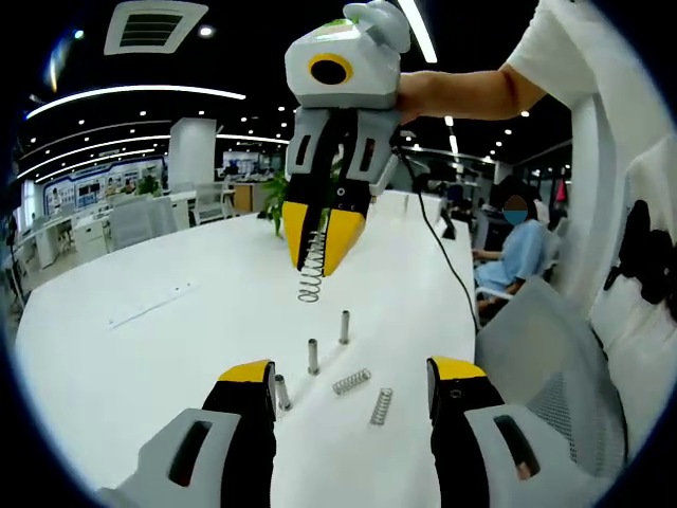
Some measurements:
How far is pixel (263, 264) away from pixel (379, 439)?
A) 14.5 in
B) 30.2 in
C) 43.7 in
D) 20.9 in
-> D
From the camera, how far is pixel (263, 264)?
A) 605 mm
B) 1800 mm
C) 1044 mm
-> A
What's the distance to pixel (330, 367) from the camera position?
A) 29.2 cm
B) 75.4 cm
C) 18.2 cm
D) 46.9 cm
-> A
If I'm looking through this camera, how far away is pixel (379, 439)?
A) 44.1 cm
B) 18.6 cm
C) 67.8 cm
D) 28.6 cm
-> B
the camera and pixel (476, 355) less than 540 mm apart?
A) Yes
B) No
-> A
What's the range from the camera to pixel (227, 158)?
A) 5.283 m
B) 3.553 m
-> A
